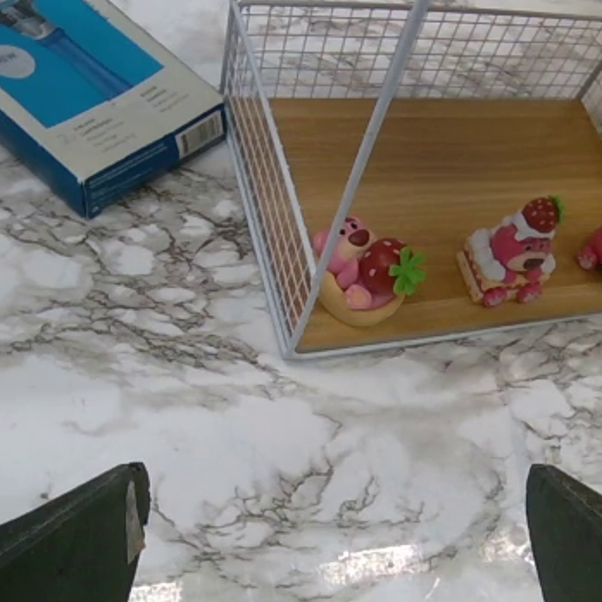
Sideways adjustment for the blue-white box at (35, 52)? Give it in cm. Leave out the unit. Positive means right.
-19.0
What is the forward (approach-axis) distance from the jaw tips to the blue-white box? Give it in cm. Leave out the unit.
33.3
